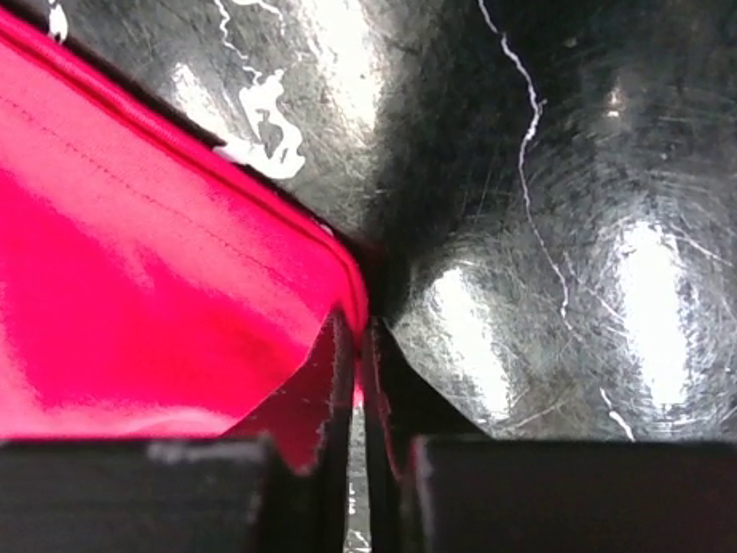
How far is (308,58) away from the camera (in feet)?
0.341

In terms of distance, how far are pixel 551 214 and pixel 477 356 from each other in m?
0.047

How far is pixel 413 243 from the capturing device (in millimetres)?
129

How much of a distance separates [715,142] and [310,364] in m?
0.077

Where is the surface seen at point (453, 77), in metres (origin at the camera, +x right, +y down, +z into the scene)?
(0.014, -0.033, 0.101)

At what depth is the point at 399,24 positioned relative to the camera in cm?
9.6

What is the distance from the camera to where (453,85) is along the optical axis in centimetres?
10.2

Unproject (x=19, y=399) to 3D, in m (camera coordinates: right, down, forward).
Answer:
(-0.092, 0.032, 0.165)

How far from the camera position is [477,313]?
0.460 ft

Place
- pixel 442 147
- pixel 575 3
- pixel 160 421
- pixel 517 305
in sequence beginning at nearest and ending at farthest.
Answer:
pixel 575 3, pixel 442 147, pixel 517 305, pixel 160 421

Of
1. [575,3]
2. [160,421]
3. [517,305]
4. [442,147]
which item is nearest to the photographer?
[575,3]

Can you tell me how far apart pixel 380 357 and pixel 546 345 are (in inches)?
1.89

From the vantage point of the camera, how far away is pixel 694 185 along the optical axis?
0.346ft

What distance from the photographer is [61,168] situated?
125mm

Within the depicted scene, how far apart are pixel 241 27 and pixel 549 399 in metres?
0.112

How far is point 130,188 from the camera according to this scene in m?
0.127

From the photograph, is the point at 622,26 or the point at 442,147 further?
the point at 442,147

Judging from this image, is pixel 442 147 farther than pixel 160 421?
No

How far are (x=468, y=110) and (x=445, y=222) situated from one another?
0.026 m

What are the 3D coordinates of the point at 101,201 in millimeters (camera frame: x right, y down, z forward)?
(-56, -16, 129)

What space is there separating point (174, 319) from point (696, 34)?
117mm

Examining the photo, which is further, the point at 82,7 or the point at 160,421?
the point at 160,421

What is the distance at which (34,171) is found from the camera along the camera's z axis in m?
0.126
